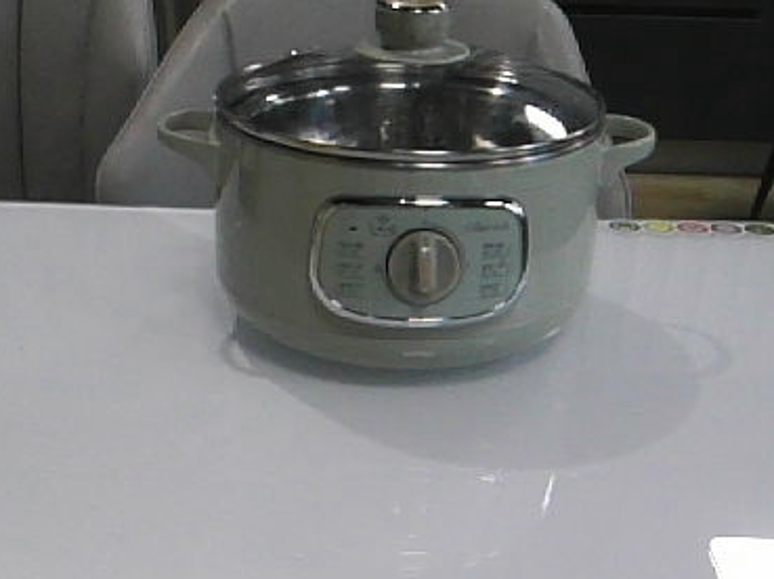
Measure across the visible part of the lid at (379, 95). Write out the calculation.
Real size ≈ 22.7 cm
Edge pixels: (232, 76), (600, 125)
Size in the image = √((600 - 232)² + (125 - 76)²) = 371 px
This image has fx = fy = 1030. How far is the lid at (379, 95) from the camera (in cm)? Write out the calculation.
Depth = focal length × real size / size in the image = 1030 × 22.7 / 371 = 63.0 cm
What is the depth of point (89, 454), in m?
0.549
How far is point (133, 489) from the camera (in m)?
0.522
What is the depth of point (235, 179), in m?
0.593
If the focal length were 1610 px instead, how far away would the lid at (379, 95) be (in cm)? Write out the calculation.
Depth = focal length × real size / size in the image = 1610 × 22.7 / 371 = 98.5 cm
